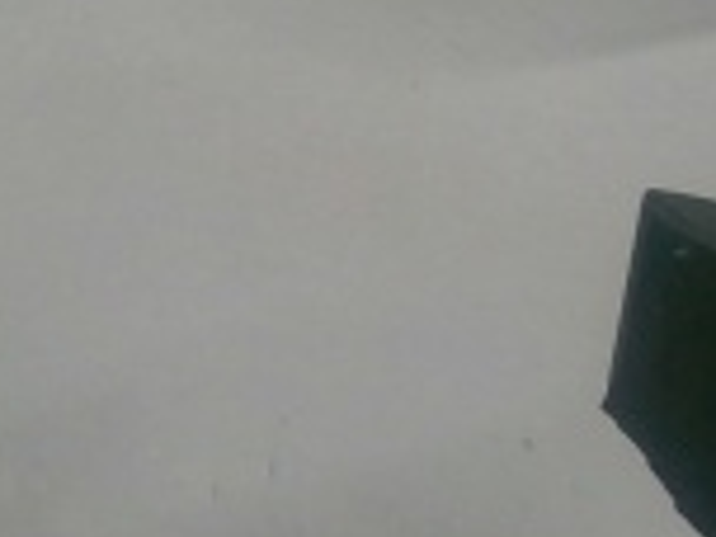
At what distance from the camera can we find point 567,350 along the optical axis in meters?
0.19

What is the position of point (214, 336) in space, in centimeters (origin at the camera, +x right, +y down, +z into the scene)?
(-2.5, 1.2, 17.4)

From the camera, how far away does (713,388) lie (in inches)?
3.90

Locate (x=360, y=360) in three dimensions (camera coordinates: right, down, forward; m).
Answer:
(0.000, 0.016, 0.175)

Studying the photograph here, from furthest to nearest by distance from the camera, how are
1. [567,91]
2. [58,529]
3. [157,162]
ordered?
1. [567,91]
2. [157,162]
3. [58,529]

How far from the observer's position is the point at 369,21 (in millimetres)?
260

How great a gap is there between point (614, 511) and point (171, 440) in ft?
0.23

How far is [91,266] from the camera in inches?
7.10

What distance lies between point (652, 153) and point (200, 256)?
0.351 ft

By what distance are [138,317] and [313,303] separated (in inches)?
1.23

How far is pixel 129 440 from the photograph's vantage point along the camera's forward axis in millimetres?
155

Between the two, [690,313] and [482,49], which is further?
[482,49]

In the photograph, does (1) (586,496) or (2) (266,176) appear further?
(2) (266,176)

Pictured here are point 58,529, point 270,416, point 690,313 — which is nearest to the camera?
point 690,313

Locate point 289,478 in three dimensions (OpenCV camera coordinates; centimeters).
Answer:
(-1.1, 3.2, 15.5)

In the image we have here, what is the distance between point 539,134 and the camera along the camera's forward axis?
23.4 centimetres

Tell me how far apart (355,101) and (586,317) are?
0.242 feet

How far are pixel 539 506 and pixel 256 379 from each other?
0.05m

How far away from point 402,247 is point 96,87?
0.08 meters

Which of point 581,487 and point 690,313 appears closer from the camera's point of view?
point 690,313

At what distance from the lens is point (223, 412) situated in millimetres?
162

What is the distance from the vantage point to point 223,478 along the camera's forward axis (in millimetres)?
153

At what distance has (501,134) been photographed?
23.2 centimetres
